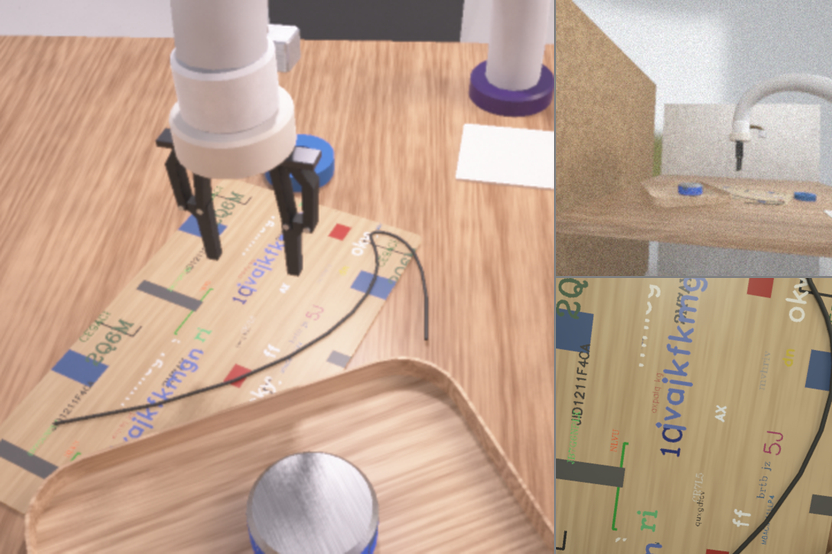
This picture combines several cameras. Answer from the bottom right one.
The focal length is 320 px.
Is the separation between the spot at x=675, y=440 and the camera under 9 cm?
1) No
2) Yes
1
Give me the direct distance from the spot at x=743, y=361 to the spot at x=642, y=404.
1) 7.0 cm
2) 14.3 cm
1
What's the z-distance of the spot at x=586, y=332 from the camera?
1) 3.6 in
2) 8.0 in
2
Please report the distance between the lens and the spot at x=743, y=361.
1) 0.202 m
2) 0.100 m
1
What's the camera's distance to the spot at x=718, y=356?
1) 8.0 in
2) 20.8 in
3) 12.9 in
1
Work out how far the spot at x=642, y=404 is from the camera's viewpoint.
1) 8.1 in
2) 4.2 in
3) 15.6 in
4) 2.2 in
1
